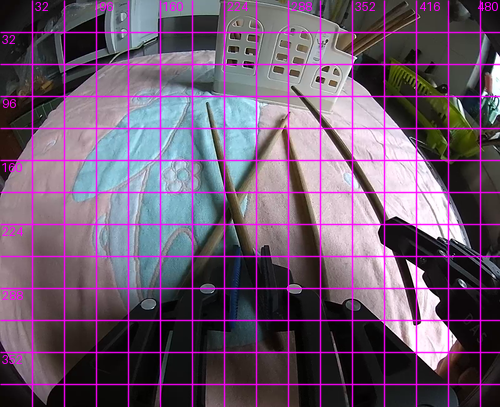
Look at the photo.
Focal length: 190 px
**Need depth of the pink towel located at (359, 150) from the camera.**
22.3 cm

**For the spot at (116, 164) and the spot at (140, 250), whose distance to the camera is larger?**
the spot at (116, 164)

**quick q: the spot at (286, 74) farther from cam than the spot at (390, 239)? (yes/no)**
yes

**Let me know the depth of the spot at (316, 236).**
14.3 cm

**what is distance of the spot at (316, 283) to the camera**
12.5 cm

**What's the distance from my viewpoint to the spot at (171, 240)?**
12.6 cm

